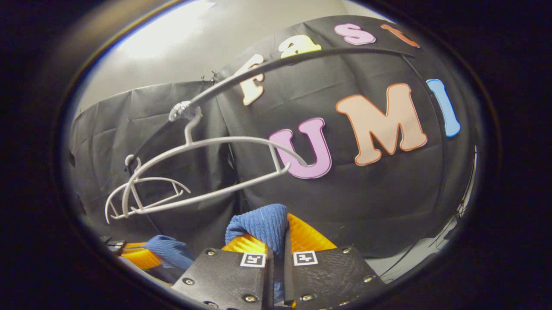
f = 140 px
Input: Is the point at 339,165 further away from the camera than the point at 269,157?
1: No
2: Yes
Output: 1: No
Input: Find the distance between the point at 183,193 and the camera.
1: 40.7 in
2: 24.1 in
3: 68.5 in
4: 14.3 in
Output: 2: 24.1 in
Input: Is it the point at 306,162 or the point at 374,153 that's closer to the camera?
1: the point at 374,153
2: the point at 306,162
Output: 1: the point at 374,153
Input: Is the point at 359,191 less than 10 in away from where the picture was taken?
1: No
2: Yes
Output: 1: No
